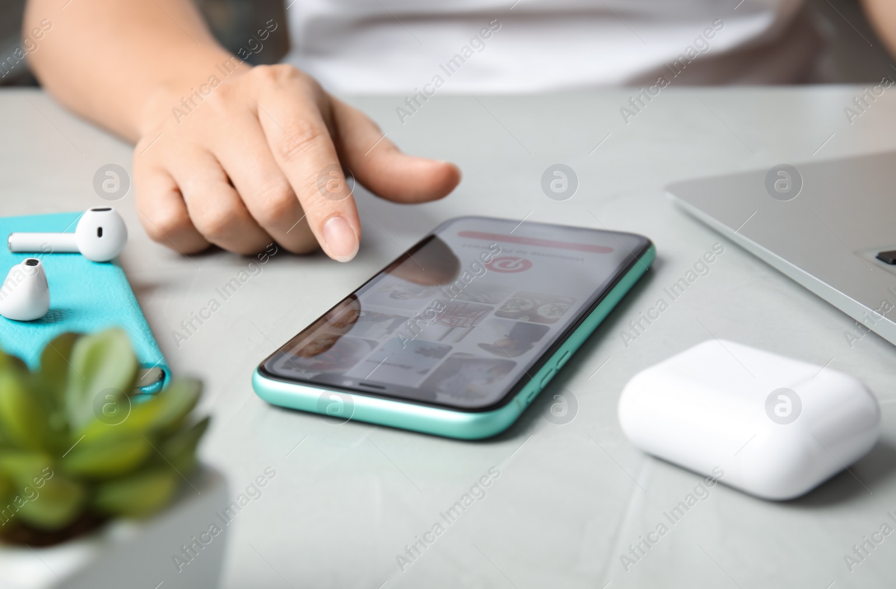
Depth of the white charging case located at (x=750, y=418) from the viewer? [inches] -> The white charging case located at (x=750, y=418) sits about 10.9 inches away.
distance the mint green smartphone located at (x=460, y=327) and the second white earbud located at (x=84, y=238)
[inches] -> Roughly 5.5 inches.
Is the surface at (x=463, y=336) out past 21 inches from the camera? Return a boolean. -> false
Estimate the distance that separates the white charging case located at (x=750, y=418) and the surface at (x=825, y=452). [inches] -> I get 0.8 inches.
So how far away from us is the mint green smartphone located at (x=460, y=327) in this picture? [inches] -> Close to 13.2 inches.
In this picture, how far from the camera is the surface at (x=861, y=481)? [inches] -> Approximately 11.2 inches.
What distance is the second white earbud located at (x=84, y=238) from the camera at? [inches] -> Maybe 15.3 inches.
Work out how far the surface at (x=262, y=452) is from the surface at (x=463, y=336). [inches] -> About 2.6 inches, straight-line.
